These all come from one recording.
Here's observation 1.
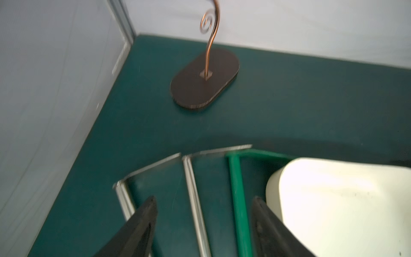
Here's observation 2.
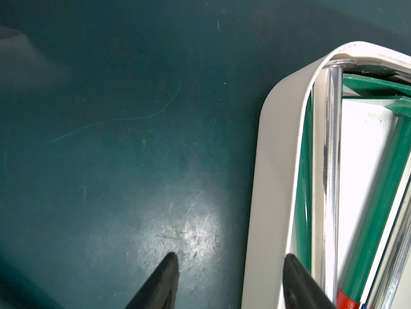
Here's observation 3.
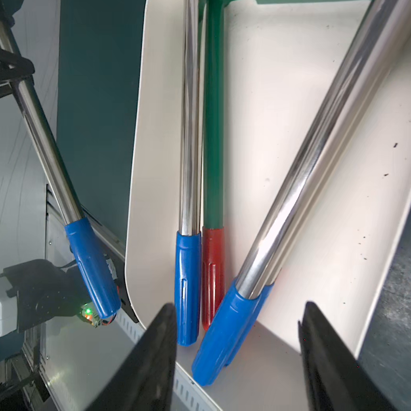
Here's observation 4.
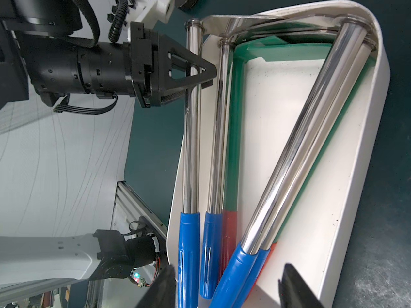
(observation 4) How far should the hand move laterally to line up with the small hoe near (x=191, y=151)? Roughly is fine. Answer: 39 mm to the left.
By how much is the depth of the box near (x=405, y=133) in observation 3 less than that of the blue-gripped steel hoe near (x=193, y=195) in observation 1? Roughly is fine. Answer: 56 mm.
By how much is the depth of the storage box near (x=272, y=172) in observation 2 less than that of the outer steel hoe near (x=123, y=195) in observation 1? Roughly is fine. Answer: 101 mm.
